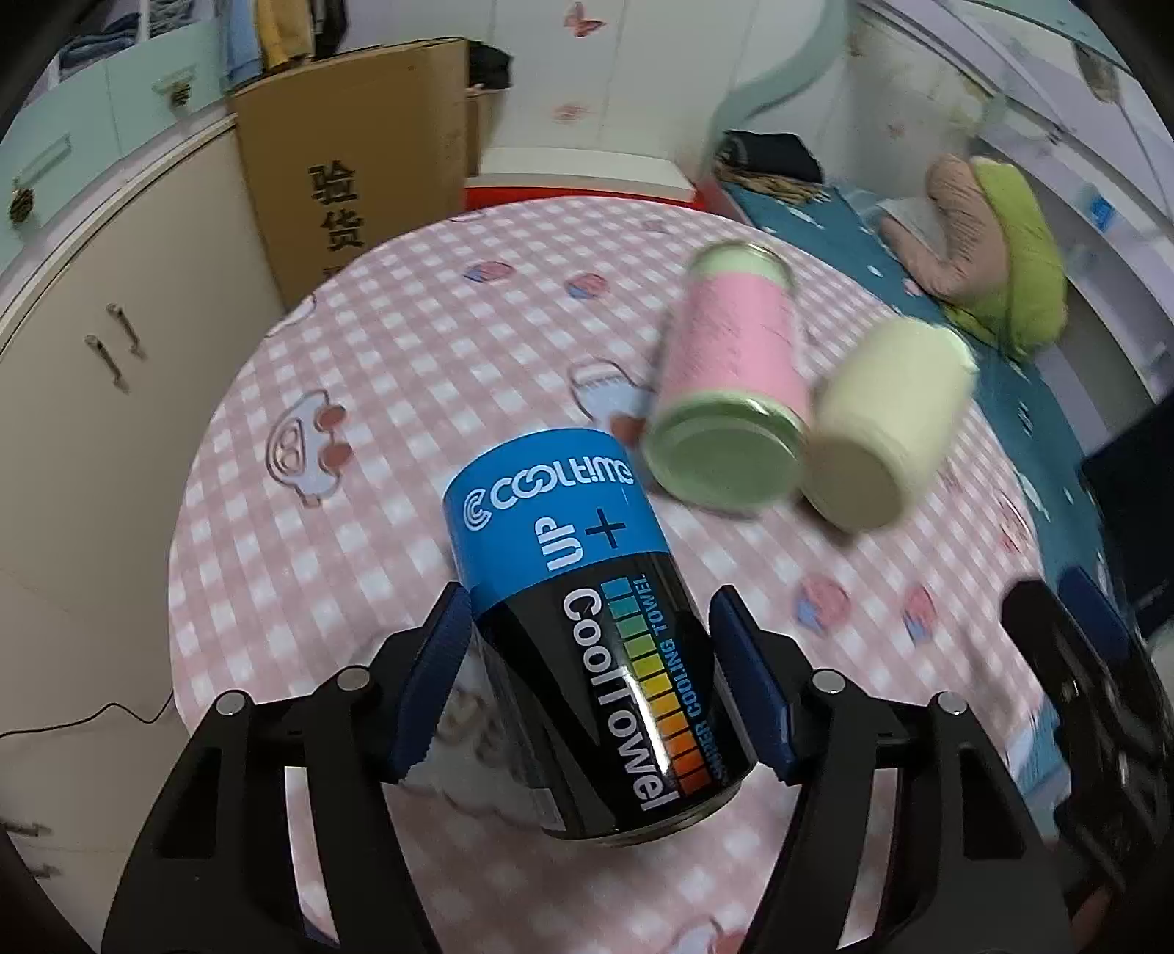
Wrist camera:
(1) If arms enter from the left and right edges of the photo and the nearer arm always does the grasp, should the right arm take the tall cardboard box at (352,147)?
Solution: no
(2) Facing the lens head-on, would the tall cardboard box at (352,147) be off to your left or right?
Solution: right
